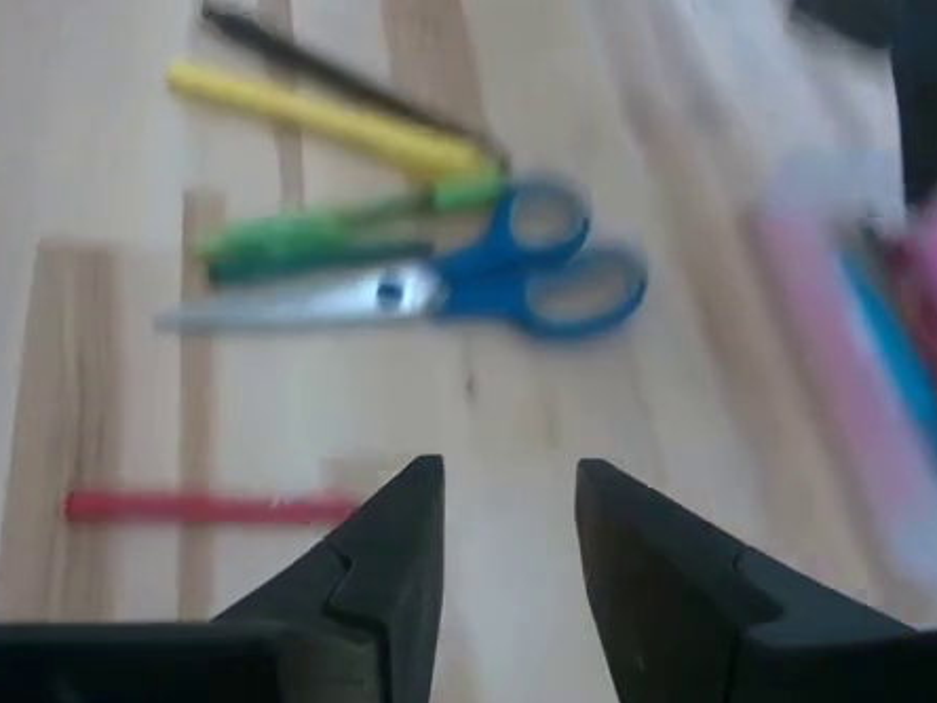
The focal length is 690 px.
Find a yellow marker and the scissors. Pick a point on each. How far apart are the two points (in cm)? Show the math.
Yellow marker: at (425, 150), depth: about 28.6 cm
Scissors: at (526, 277), depth: about 27.3 cm
Offset in the image plane: about 6.8 cm
Depth offset = 28.6 - 27.3 = 1.3 cm
Total distance = sqrt(offset in the image plane^2 + depth offset^2) = sqrt(6.8^2 + 1.3^2) = 6.9 cm
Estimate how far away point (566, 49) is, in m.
0.373
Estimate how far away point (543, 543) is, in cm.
23.4
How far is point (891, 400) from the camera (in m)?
0.320
